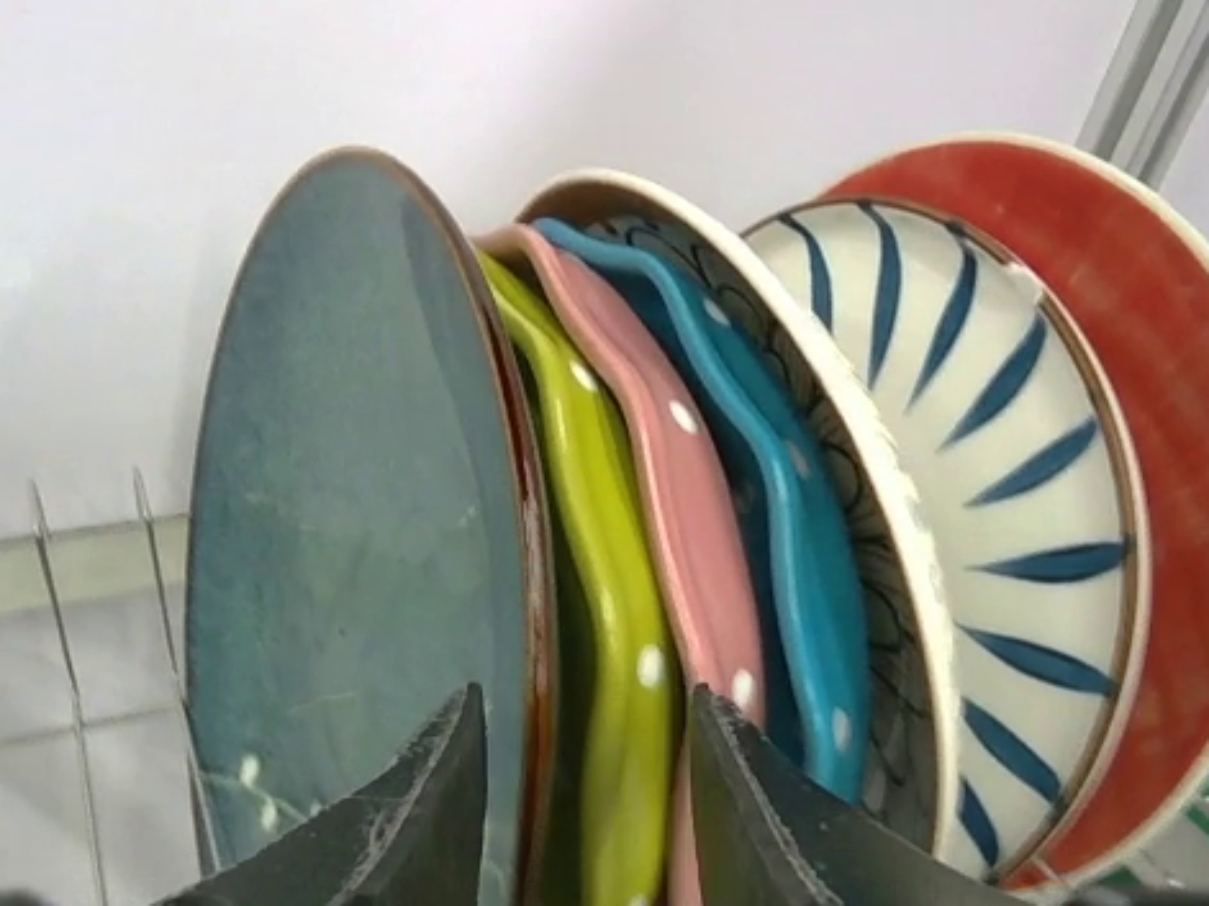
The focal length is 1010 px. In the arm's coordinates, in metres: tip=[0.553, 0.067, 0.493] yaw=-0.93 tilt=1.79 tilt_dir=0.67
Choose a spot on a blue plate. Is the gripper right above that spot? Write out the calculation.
Blue plate: pixel (802, 565)
Where the gripper would land: (561, 857)
Error right in the image ≈ 0.038 m
Error up in the image ≈ 0.037 m
Image right, in the arm's axes = (cos(yaw), sin(yaw)) = (cos(-0.93), sin(-0.93)) = (0.598, -0.802)
Image up, in the arm's axes = (-sin(yaw), cos(yaw)) = (0.802, 0.598)
Move = error right × image right + error up × image up = 0.038 × (0.598, -0.802) + 0.037 × (0.802, 0.598) = (0.052, -0.008) m
Target = tip + move = (0.553, 0.067) + (0.052, -0.008) = (0.605, 0.059) m
Distance to move = √(0.052² + (-0.008)²) = 0.053 m
Lined up (within 0.02 m)? 0.053 ≥ 0.02, so no
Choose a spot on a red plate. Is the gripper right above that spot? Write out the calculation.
Red plate: pixel (1179, 340)
Where the gripper would land: (561, 857)
Error right in the image ≈ 0.134 m
Error up in the image ≈ 0.110 m
Image right, in the arm's axes = (cos(yaw), sin(yaw)) = (cos(-0.93), sin(-0.93)) = (0.598, -0.802)
Image up, in the arm's axes = (-sin(yaw), cos(yaw)) = (0.802, 0.598)
Move = error right × image right + error up × image up = 0.134 × (0.598, -0.802) + 0.110 × (0.802, 0.598) = (0.168, -0.042) m
Target = tip + move = (0.553, 0.067) + (0.168, -0.042) = (0.721, 0.025) m
Distance to move = √(0.168² + (-0.042)²) = 0.173 m
Lined up (within 0.02 m)? 0.173 ≥ 0.02, so no
